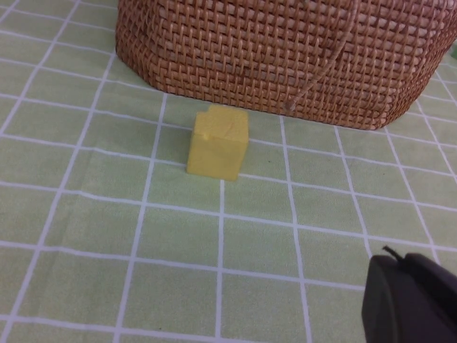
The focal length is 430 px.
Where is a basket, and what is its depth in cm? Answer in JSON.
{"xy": [293, 53], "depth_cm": 30.7}
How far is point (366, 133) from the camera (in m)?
0.376
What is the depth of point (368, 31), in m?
0.300
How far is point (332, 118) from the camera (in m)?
0.360
